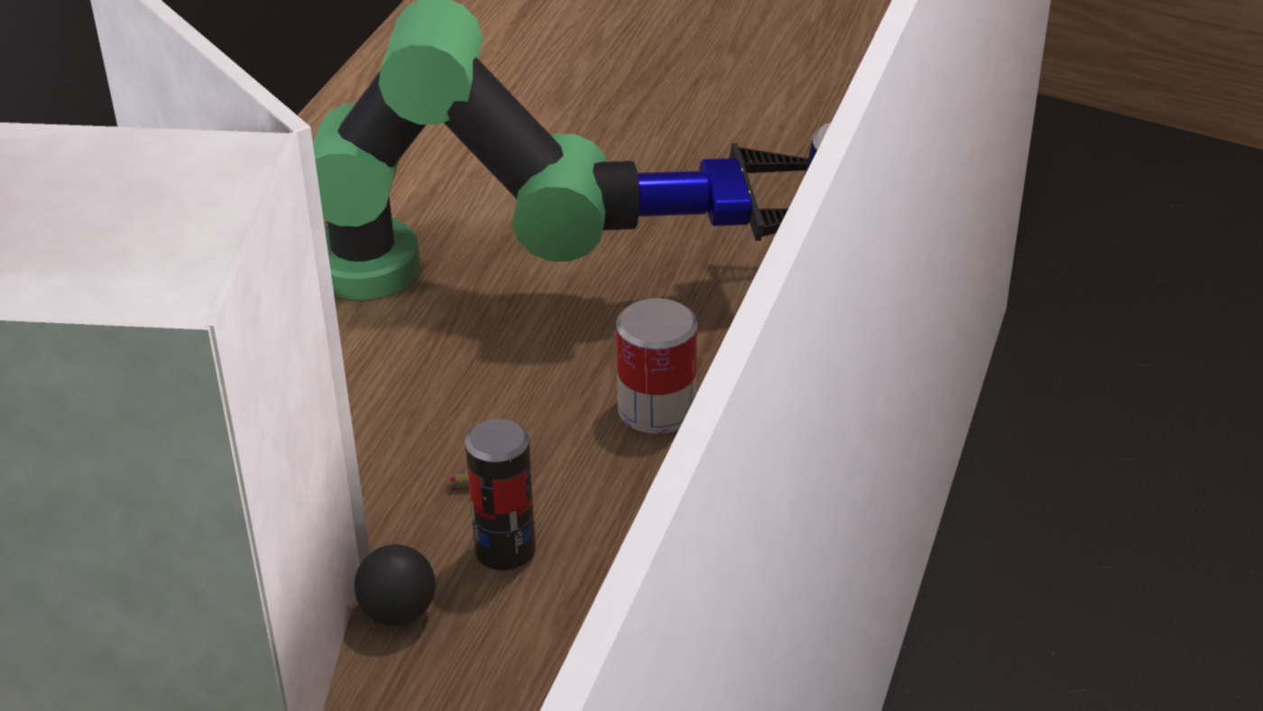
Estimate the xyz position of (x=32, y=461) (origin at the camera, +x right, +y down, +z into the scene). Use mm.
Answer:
(-395, 70, 1218)

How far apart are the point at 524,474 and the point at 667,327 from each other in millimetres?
225

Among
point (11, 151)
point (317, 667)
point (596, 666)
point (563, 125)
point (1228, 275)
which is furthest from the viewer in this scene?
point (1228, 275)

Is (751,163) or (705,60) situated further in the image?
(705,60)

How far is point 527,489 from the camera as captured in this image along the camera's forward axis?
5.065 ft

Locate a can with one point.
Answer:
[501,494]

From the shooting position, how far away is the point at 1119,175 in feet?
11.323

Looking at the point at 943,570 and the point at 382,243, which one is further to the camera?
the point at 943,570

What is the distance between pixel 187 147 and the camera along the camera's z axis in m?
1.298

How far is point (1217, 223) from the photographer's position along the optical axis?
3326 mm

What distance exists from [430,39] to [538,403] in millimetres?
357

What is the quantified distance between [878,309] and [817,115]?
0.540 meters

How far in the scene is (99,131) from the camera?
1317 millimetres

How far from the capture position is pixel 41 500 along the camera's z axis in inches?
48.82

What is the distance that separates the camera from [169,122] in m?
1.530

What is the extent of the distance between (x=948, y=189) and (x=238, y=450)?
1042 mm

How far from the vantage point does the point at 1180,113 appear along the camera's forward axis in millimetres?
3558

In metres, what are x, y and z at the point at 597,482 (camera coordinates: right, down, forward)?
(-0.031, 0.115, 1.677)
